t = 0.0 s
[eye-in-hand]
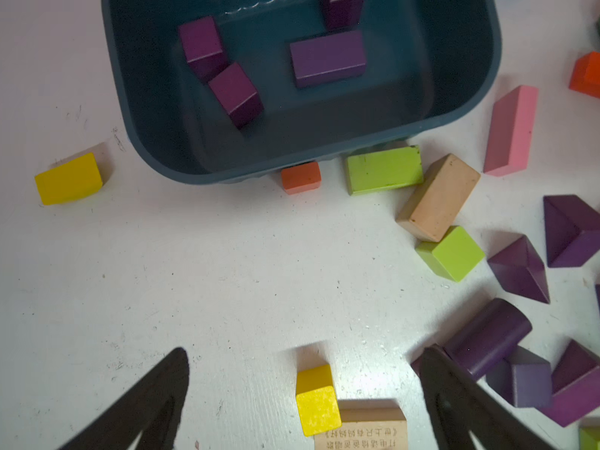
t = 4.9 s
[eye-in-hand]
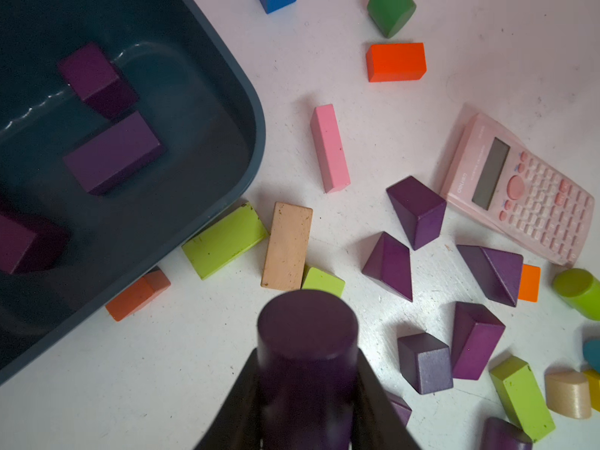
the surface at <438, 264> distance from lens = 23 cm
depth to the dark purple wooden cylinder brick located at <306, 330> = 7 cm
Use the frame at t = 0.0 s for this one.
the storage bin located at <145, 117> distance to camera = 17 cm
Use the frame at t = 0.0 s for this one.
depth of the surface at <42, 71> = 23 cm
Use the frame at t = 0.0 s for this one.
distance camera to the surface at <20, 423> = 22 cm
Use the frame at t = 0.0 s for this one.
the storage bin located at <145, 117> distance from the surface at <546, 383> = 34 cm
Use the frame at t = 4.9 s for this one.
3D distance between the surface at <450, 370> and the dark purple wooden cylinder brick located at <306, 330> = 19 cm
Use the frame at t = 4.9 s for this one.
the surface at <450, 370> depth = 19 cm
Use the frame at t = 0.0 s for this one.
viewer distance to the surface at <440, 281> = 21 cm
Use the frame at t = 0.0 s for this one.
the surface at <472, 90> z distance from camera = 16 cm
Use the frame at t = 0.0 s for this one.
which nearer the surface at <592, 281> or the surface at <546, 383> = the surface at <546, 383>
